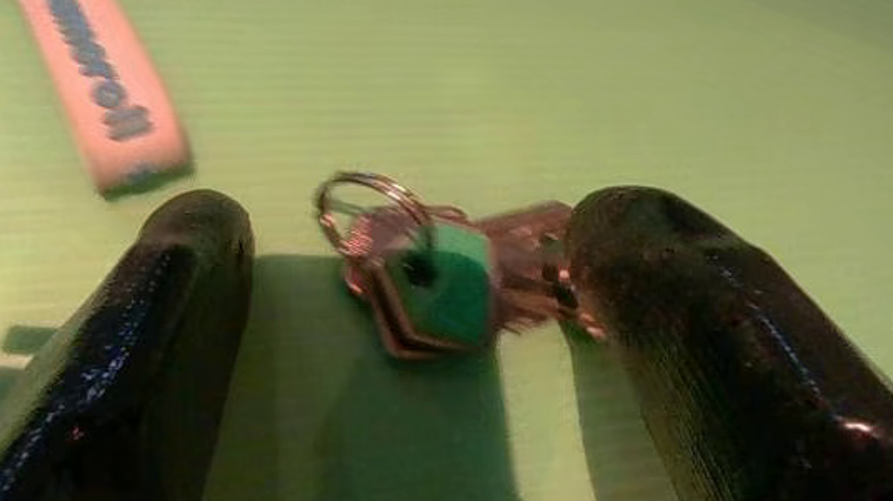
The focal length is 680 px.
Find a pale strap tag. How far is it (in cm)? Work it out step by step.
Position in the image: (129, 135)
Opposite edges: (44, 59), (128, 22)
Size in the image = sqrt((128 - 44)**2 + (59 - 22)**2) = 92 px
True size ~ 1.5 cm
Depth = focal length * true size / size in the image = 680 * 1.5 / 92 = 11.1 cm
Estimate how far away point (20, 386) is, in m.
0.062
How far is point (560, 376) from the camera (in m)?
0.112
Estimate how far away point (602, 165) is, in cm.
13.9
